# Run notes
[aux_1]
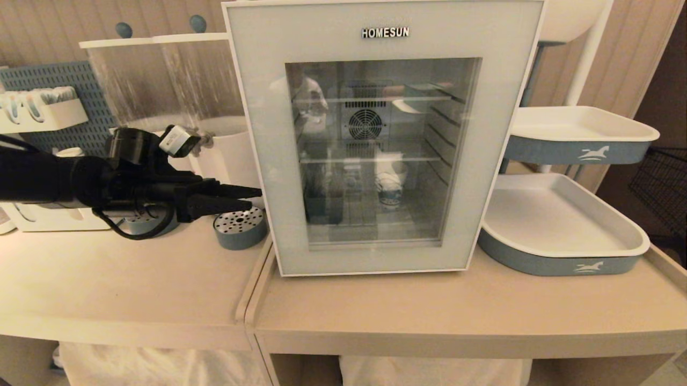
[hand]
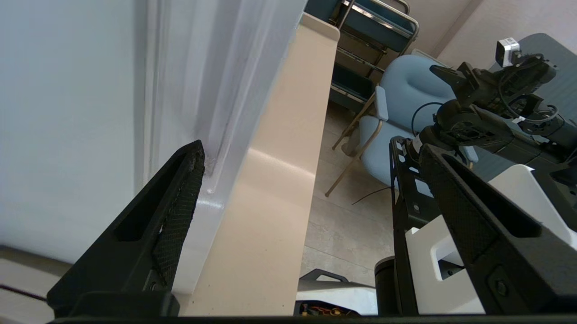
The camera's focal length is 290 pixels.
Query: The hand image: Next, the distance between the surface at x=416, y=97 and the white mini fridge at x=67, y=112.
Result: Estimated: 1831 millimetres.
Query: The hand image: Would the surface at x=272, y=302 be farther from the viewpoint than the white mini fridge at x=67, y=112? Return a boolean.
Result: true
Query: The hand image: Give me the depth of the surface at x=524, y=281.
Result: Approximately 76 millimetres.
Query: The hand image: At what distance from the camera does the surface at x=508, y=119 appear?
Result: Somewhere near 571 millimetres.
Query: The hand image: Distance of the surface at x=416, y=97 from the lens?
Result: 1711 millimetres.
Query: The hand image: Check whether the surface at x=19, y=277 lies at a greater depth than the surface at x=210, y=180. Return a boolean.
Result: true
